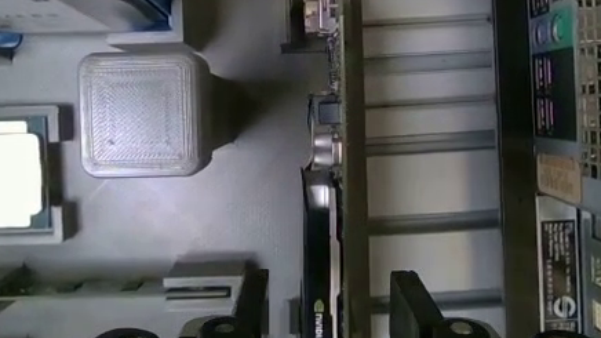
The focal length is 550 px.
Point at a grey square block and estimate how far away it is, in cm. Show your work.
Pixel: (142, 115)
Edges: (143, 47), (151, 177)
Size in the image = √((151 − 143)² + (177 − 47)²) = 130 px
Real size ≈ 3.0 cm
Distance from the camera = focal length × real size ÷ size in the image = 550 × 3.0 ÷ 130 = 12.7 cm
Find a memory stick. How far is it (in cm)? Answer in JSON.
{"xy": [72, 290], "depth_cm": 25.2}
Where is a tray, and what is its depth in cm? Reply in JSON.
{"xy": [236, 196], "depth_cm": 26.3}
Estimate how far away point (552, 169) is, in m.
0.23
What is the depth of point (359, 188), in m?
0.26
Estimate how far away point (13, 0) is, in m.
0.19
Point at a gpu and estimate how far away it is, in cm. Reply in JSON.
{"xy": [330, 237], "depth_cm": 18.8}
